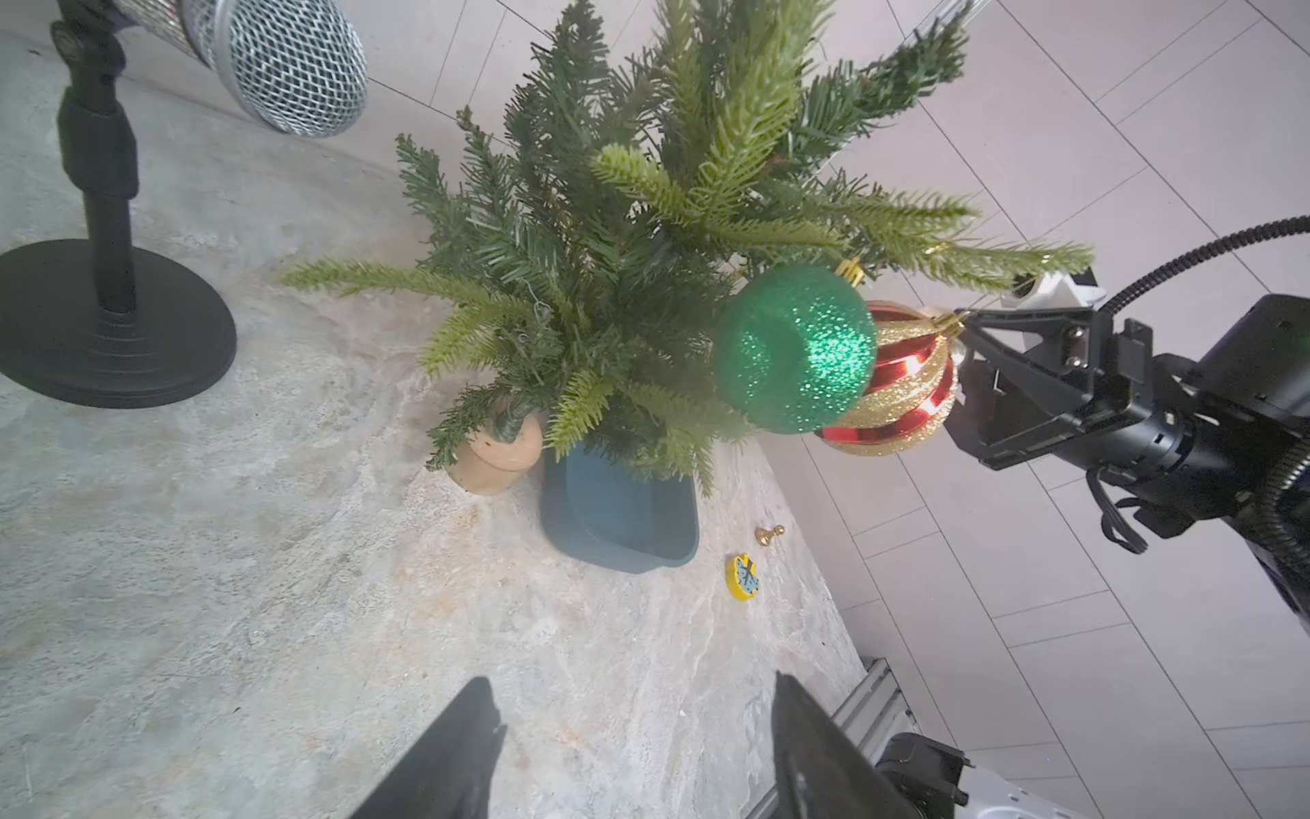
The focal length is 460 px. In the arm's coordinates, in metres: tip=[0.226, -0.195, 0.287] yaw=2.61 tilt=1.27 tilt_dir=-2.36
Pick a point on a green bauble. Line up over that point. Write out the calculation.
Green bauble: at (798, 339)
Where the gripper would land: (331, 787)
Gap right in the picture ≈ 0.033 m
Gap up in the picture ≈ 0.091 m
Picture right, in the arm's axes = (cos(yaw), sin(yaw)) = (cos(2.61), sin(2.61)) = (-0.862, 0.507)
Picture up, in the arm's axes = (-sin(yaw), cos(yaw)) = (-0.507, -0.862)
Move = gap right × picture right + gap up × picture up = 0.033 × (-0.862, 0.507) + 0.091 × (-0.507, -0.862) = (-0.075, -0.062) m
Goal = tip + move = (0.226, -0.195) + (-0.075, -0.062) = (0.151, -0.257) m
Distance to move = √((-0.075)² + (-0.062)²) = 0.097 m
Lined up already (within 0.02 m)? 0.097 ≥ 0.02, so no
